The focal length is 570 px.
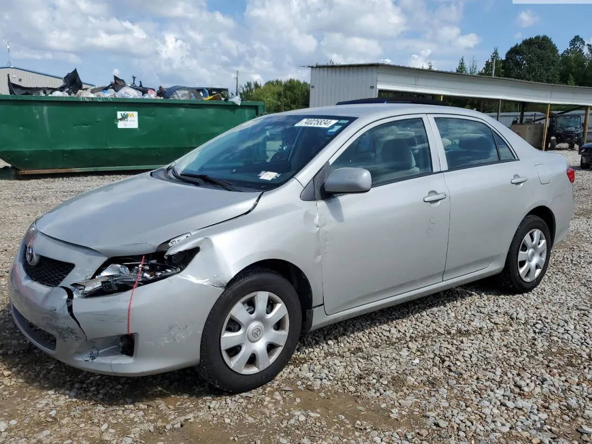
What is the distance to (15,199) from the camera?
10314 millimetres

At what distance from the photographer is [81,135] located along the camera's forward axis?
13243 millimetres

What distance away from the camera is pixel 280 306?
3347mm

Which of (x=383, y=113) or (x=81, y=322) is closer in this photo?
(x=81, y=322)

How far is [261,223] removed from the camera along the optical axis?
10.6ft

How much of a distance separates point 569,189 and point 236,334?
3.75m

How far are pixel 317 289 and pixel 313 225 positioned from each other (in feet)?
1.33

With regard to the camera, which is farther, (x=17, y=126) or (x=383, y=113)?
(x=17, y=126)

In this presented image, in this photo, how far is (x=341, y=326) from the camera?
14.4 ft

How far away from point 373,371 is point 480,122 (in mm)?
2437

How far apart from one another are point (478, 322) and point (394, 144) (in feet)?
5.27

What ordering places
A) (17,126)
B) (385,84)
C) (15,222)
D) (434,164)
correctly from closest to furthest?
(434,164) < (15,222) < (17,126) < (385,84)

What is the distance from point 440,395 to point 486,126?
8.35ft

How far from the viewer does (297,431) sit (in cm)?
296

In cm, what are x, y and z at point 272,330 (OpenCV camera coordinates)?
(-14, 64, 333)

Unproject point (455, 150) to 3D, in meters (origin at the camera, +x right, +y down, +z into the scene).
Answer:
(1.27, -0.56, 4.49)

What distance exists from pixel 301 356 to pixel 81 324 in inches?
60.0

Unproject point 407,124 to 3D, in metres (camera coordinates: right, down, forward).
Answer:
(0.83, -0.73, 4.26)

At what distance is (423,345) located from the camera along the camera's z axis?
407 centimetres

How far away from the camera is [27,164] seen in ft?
42.4

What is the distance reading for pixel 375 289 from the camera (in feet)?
12.7

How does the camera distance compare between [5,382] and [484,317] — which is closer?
[5,382]

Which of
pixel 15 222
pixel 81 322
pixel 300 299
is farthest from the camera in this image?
pixel 15 222
